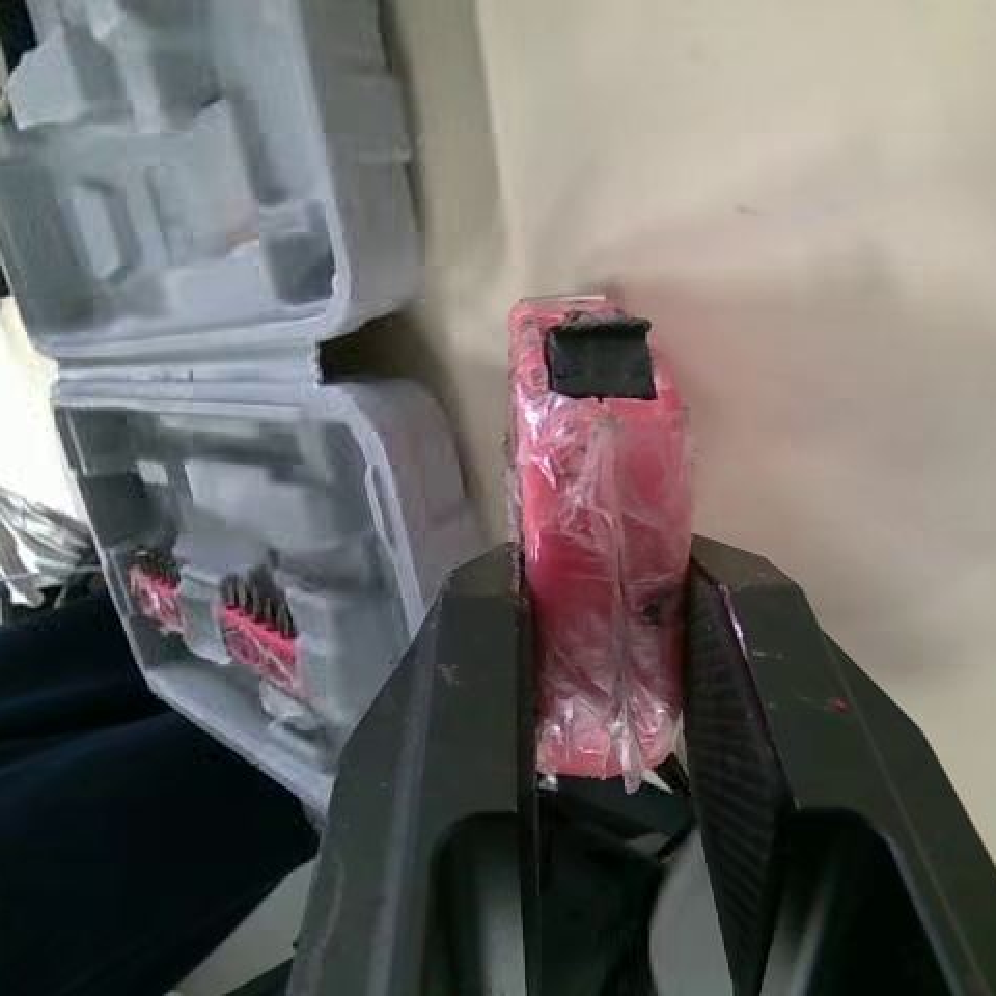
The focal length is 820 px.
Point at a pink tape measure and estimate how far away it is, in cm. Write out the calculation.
Pixel: (598, 467)
Edge pixels: (524, 548), (692, 538)
Size in the image = √((692 − 524)² + (548 − 538)²) = 168 px
Physical size ≈ 1.7 cm
Depth = focal length × physical size ÷ size in the image = 820 × 1.7 ÷ 168 = 8.3 cm
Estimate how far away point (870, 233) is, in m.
0.091
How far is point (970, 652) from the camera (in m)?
0.099
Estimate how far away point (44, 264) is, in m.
0.269
